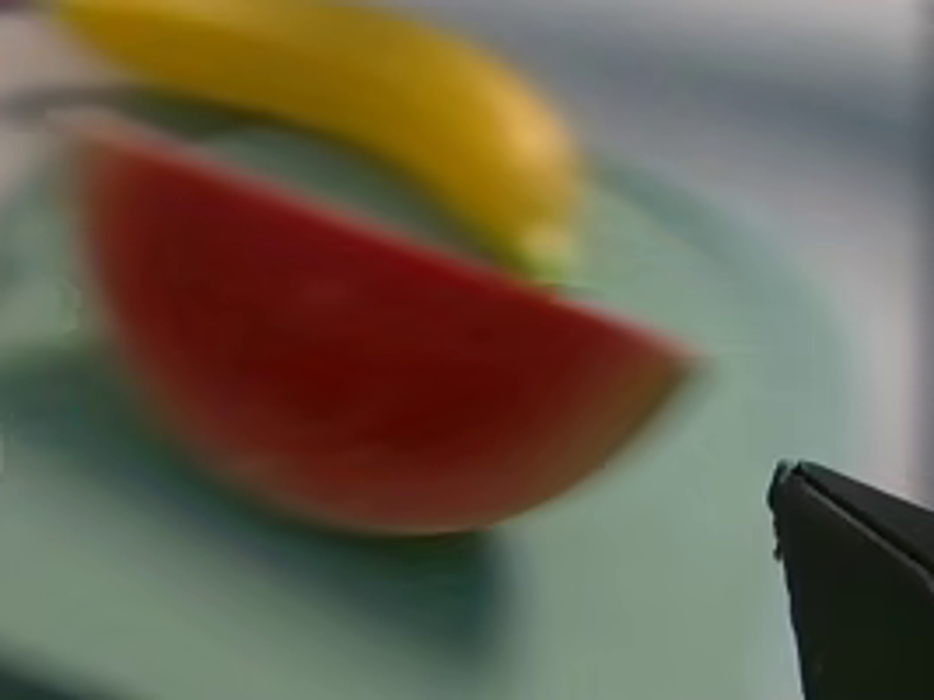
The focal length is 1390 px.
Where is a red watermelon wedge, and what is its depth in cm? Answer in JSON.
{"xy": [376, 379], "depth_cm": 24.8}
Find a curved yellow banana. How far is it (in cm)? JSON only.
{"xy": [365, 78], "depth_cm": 36.6}
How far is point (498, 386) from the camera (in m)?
0.243
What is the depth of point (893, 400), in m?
0.340
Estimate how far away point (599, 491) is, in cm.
30.5
